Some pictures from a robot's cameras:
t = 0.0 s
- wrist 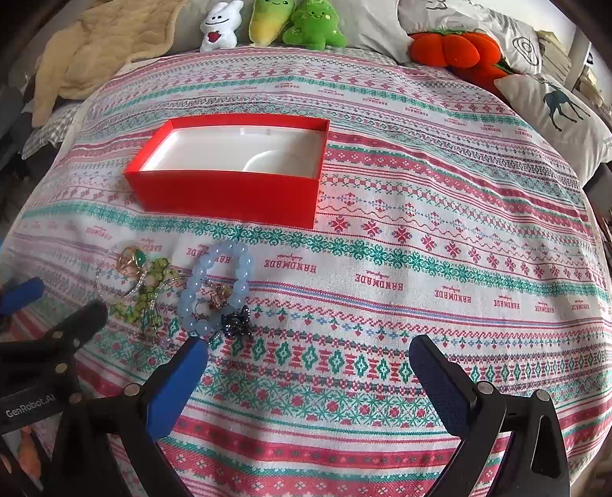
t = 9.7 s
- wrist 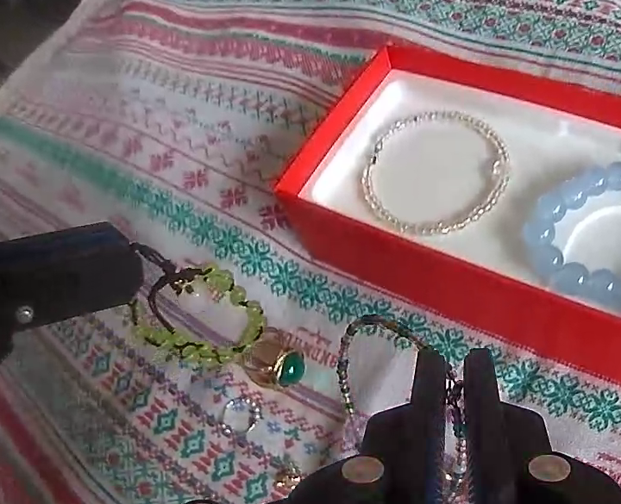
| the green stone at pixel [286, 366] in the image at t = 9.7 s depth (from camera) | 22 cm |
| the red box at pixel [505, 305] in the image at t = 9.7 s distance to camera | 17 cm |
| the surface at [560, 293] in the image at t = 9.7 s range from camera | 16 cm |
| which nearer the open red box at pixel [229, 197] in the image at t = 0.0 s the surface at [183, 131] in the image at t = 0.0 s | The open red box at pixel [229, 197] in the image at t = 0.0 s |
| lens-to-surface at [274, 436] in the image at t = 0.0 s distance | 11 cm |
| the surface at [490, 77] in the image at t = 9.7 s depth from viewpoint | 21 cm |
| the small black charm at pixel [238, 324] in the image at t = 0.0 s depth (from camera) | 15 cm |
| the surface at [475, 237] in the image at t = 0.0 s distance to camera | 21 cm |
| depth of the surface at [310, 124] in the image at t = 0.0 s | 21 cm |
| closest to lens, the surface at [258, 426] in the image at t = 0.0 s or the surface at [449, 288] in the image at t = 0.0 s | The surface at [258, 426] in the image at t = 0.0 s |
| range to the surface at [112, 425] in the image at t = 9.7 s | 24 cm |
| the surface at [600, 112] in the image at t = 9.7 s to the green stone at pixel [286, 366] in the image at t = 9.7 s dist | 16 cm |
